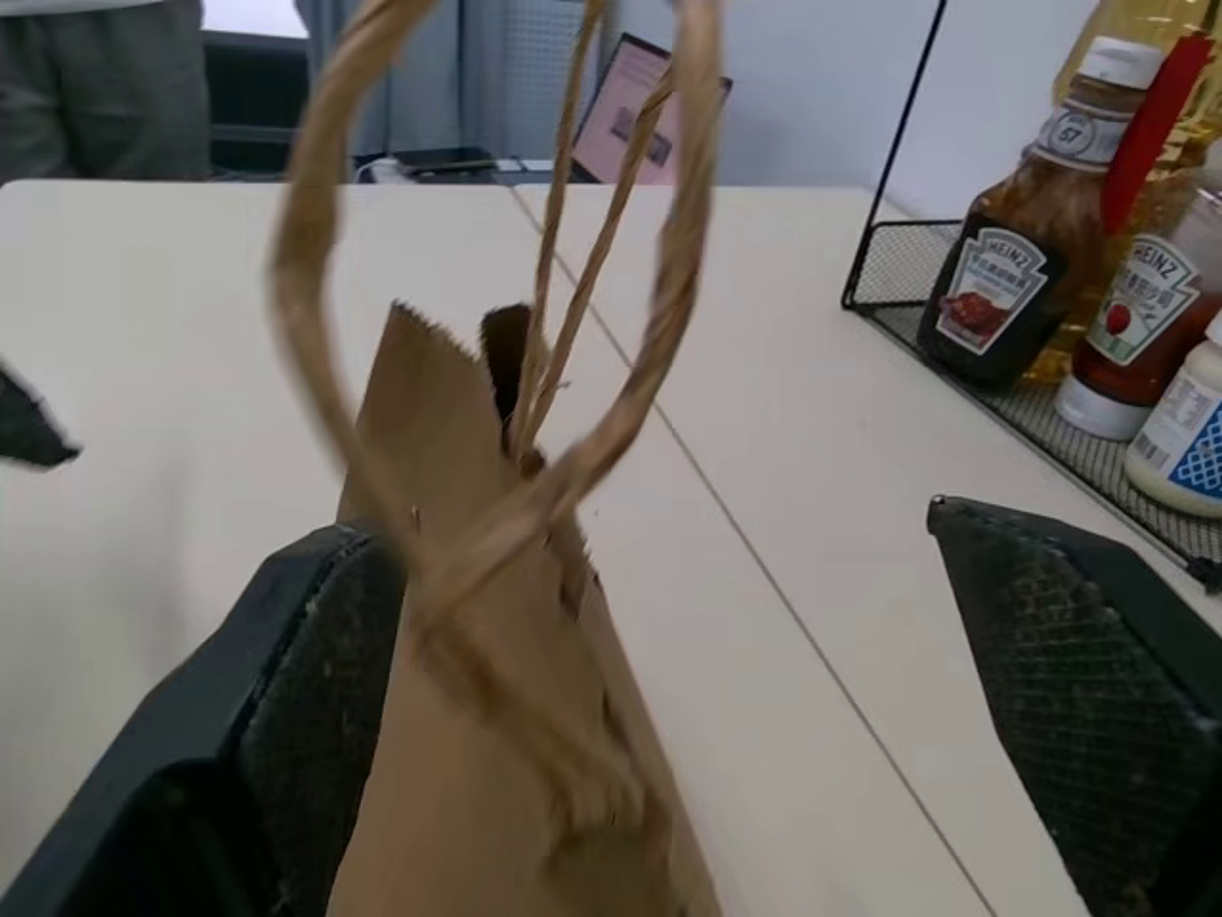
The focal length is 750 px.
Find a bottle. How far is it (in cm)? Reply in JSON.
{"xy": [1028, 249], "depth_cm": 42.5}
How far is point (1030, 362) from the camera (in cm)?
45.1
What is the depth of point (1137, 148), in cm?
40.0
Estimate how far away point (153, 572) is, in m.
0.281
